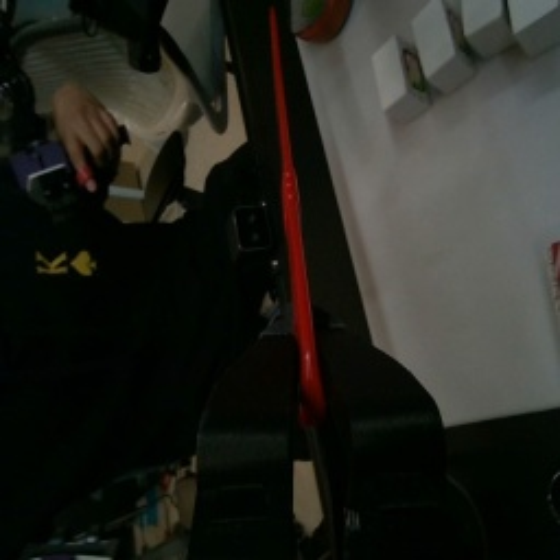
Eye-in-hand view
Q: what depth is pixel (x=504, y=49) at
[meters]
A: 0.229 m.
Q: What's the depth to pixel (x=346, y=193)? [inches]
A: 13.0 in.
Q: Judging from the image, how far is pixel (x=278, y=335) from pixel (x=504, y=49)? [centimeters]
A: 23.2 cm.
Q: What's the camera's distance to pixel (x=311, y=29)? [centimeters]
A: 33.0 cm.
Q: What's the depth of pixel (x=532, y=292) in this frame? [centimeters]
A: 22.0 cm.
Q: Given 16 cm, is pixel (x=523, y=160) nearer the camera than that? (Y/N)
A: N.
